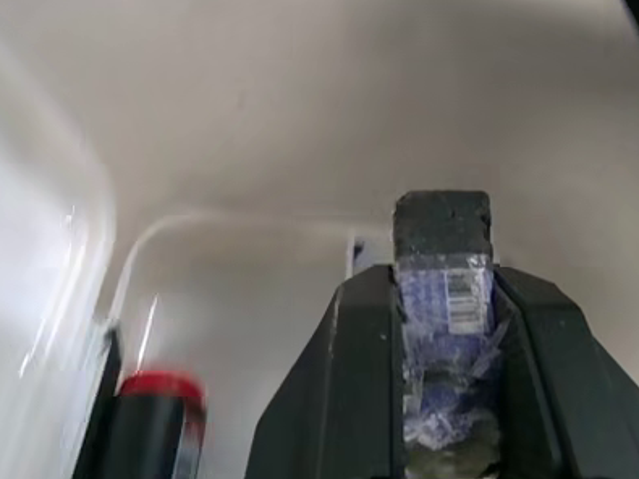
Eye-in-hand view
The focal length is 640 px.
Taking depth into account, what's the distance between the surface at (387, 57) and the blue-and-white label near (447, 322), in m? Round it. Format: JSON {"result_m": 0.16}
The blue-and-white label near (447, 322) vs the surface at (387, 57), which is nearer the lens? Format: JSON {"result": "blue-and-white label near (447, 322)"}
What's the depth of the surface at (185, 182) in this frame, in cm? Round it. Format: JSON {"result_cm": 18}
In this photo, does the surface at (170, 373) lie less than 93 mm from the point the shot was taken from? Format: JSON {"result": false}
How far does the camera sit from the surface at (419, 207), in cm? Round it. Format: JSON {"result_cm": 10}
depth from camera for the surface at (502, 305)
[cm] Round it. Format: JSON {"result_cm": 8}
